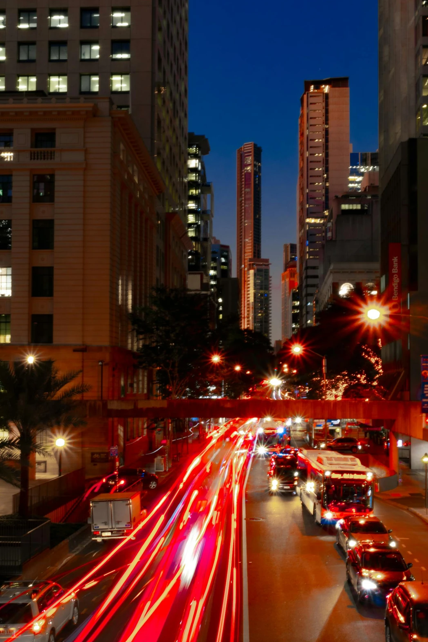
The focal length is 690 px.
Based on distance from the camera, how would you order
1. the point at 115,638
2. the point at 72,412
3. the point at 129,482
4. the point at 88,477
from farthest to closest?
the point at 88,477, the point at 129,482, the point at 72,412, the point at 115,638

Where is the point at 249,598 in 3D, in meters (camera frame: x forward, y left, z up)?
(19.51, -1.03, -8.09)

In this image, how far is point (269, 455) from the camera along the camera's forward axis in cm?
5905

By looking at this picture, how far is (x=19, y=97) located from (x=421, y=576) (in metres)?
53.9

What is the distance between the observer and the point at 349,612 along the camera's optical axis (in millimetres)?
18321

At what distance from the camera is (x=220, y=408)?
159 ft

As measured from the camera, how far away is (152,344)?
61.5 metres

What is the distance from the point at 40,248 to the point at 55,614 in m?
43.8

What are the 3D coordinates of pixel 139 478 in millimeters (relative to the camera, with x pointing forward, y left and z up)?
(40274, 4397, -9304)

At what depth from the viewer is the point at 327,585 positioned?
69.3 ft

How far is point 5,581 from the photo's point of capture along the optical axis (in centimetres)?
2219

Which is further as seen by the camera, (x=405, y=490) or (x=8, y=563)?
(x=405, y=490)

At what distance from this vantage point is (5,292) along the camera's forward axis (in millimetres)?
56367

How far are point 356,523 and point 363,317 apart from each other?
4719 cm

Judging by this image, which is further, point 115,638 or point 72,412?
point 72,412

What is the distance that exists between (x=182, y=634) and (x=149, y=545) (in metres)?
10.8

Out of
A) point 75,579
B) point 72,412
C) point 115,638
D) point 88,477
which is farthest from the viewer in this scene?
point 88,477

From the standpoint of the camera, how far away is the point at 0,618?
51.2 feet

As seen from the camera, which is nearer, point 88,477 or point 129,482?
point 129,482

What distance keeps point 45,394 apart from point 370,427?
53.1 m

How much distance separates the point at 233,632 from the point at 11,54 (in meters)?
72.5

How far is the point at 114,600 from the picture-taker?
1944 centimetres

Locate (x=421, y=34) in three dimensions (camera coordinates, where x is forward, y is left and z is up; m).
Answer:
(74.29, -21.91, 30.10)
